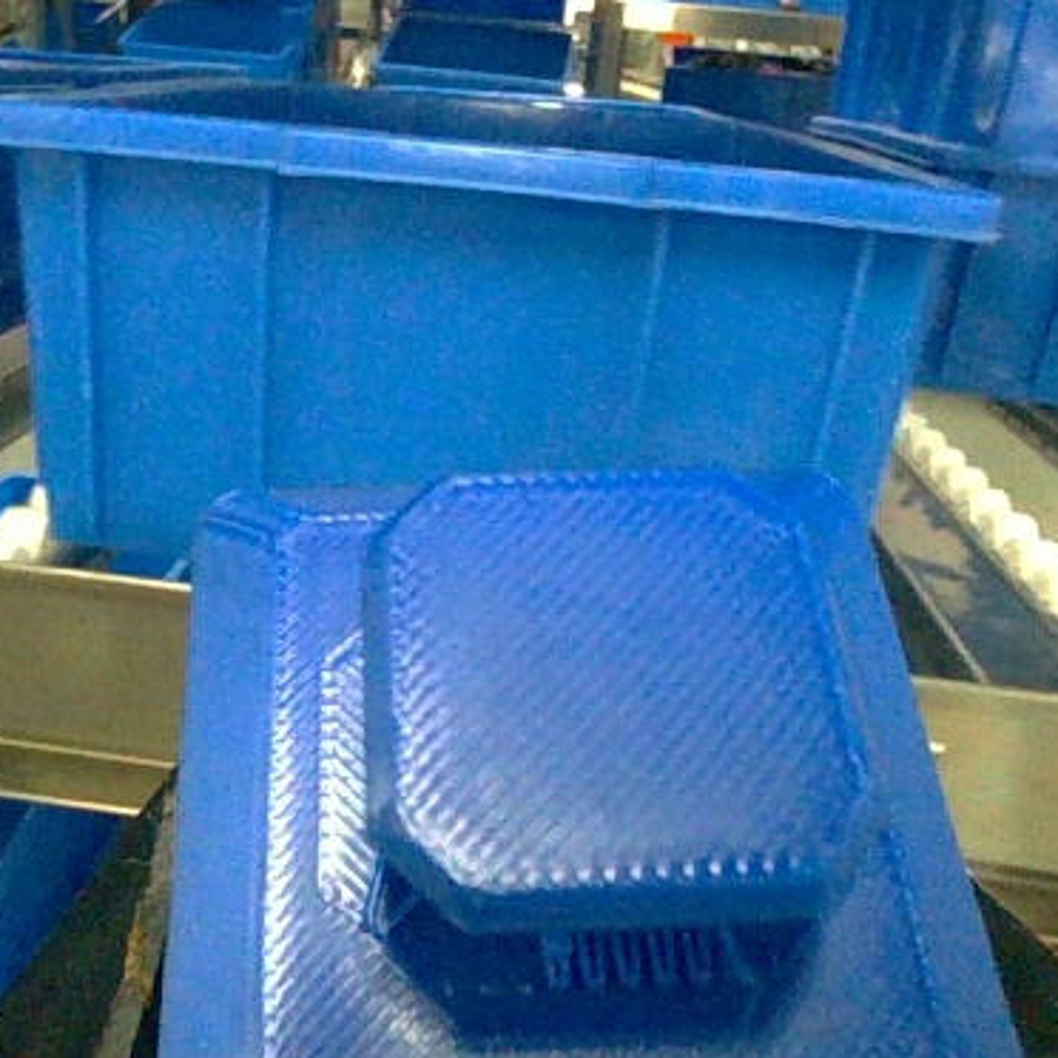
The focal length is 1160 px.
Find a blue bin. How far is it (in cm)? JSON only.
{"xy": [399, 285], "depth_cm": 40.0}
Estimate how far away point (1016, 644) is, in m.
0.412
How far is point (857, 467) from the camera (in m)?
0.413
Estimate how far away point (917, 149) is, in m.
0.791
